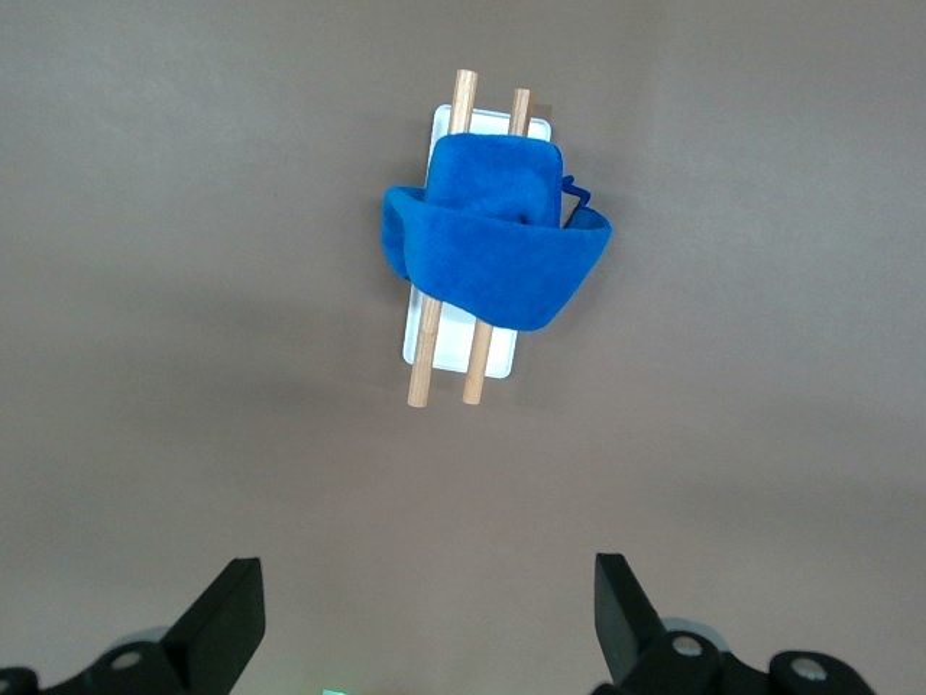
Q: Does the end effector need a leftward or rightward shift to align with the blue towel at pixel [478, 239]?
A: right
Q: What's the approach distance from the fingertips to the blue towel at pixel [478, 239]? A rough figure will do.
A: 24cm
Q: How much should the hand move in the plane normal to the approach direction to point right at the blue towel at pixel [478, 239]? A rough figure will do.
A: 2cm to the right / 12cm up
